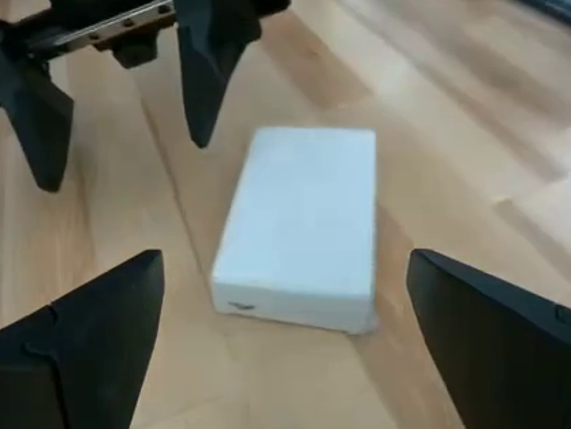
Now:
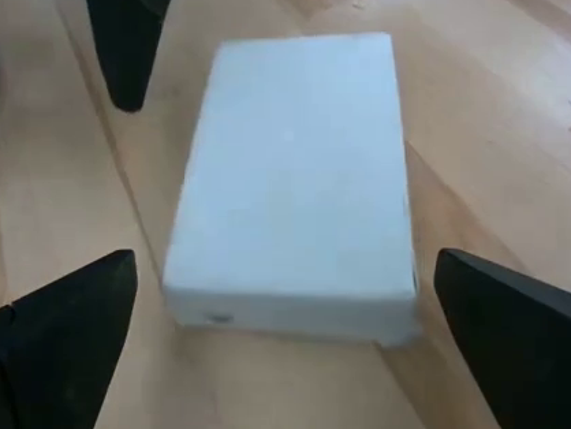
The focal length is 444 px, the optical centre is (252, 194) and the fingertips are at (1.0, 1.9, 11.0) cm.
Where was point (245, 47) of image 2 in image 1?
[276, 130]
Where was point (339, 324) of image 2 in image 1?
[323, 315]
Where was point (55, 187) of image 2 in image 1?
[133, 215]
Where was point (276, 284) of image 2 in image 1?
[285, 284]
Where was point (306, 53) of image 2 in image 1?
[316, 137]
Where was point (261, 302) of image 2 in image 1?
[274, 296]
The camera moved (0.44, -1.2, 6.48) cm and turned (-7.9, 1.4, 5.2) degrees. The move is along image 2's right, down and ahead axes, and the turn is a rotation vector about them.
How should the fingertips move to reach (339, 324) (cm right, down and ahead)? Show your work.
Same point in image 1: (323, 315)
Lens distortion: small
Corrected for the turn = (323, 315) rotated by (7.9, -1.4, -5.2) degrees = (318, 245)
Shift in y = 245 - 324 = -79 px
Pixels from centre = 245 - 194 = 51 px
Depth = (focal length * move down - pixels from centre * move ahead) / shift = (444 * (-1.2) - 51 * 6.48) / (-79) = (-532.8 - 330.48) / (-79) = -863.28 / (-79) = 10.9 cm
Right of the camera = (x - centre x) * depth / focal length = (339 - 252) * 10.9 / 444 = 2.1 cm
Down from the camera = (y - centre y) * depth / focal length = (324 - 194) * 10.9 / 444 = 3.2 cm
Offset = (right, down, depth) - fingertips = (2.1, 3.2, 10.9) - (1.0, 1.9, 11.0) = (1.1, 1.3, -0.1) cm
Would the fingertips close on that exact spot? maybe
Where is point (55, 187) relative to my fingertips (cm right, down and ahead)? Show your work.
Same point in image 1: (133, 215)
Lens distortion: small
Corrected for the turn = (133, 215) rotated by (7.9, -1.4, -5.2) degrees = (121, 165)
Shift in x = 121 - 55 = 66 px
Pixels from centre = 121 - 252 = -131 px
Depth = (focal length * move right - pixels from centre * move ahead) / shift = (444 * 0.44 - (-131) * 6.48) / 66 = (195.36 - (-848.88)) / 66 = 1044.24 / 66 = 15.8 cm
Right of the camera = (x - centre x) * depth / focal length = (55 - 252) * 15.8 / 444 = -7.0 cm
Down from the camera = (y - centre y) * depth / focal length = (187 - 194) * 15.8 / 444 = -0.2 cm
Offset = (right, down, depth) - fingertips = (-7.0, -0.2, 15.8) - (1.0, 1.9, 11.0) = (-8.0, -2.1, 4.8) cm
Would the fingertips close on that exact spot? no
